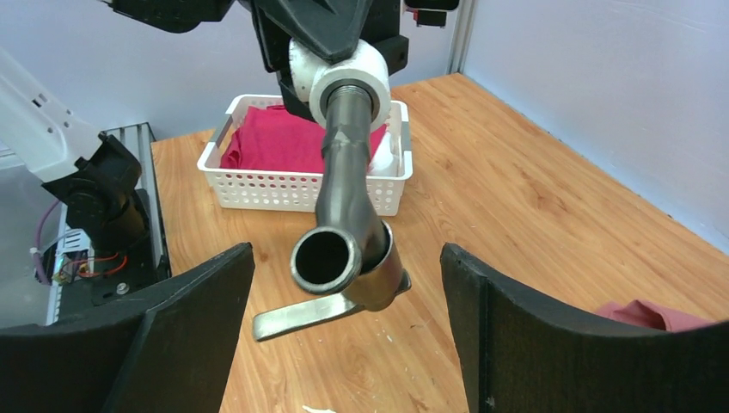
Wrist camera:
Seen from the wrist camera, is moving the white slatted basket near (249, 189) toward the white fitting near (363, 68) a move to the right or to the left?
right
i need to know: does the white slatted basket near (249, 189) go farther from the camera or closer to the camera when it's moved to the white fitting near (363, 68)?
closer
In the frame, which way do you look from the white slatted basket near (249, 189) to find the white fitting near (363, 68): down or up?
up
